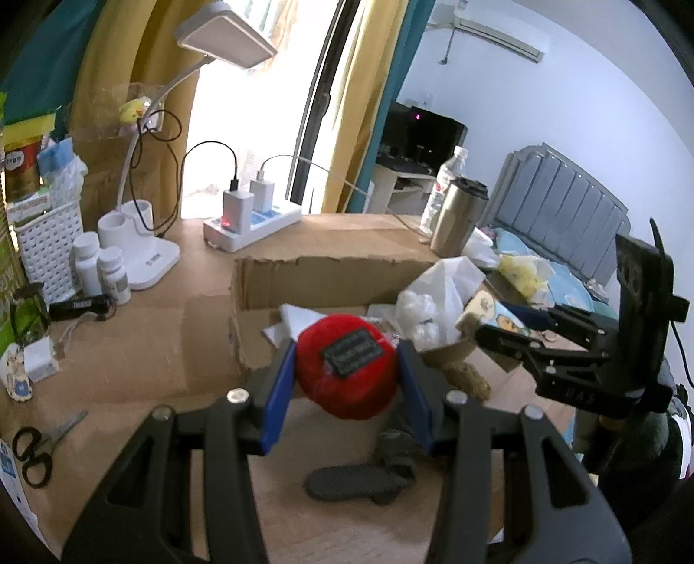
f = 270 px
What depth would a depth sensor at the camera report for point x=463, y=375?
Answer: 245 mm
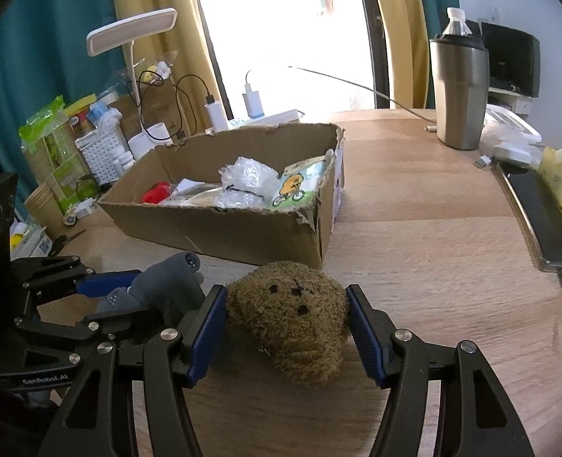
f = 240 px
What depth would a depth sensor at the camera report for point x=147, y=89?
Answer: 385 mm
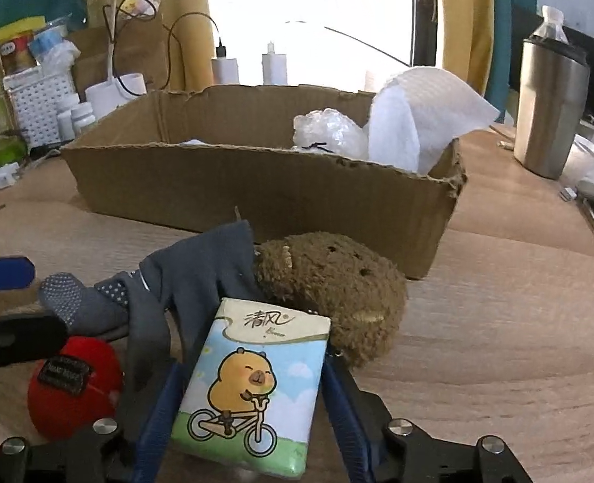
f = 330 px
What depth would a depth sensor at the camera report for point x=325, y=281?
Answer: 137 mm
